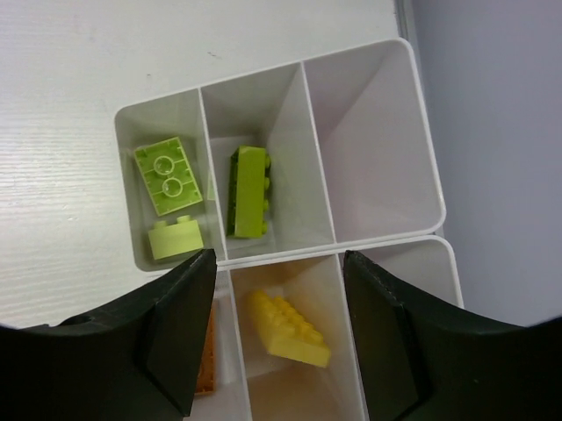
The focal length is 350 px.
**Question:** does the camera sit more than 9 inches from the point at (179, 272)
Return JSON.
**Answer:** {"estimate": false}

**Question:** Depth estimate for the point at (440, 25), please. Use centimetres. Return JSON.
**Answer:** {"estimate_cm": 33.5}

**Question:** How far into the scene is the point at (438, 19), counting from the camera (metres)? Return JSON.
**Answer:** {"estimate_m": 0.337}

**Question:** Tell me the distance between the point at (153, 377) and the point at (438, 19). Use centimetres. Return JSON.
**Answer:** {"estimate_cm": 39.0}

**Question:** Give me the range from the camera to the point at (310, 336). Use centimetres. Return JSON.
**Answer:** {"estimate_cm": 19.9}

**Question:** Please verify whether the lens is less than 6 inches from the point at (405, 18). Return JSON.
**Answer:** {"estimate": false}

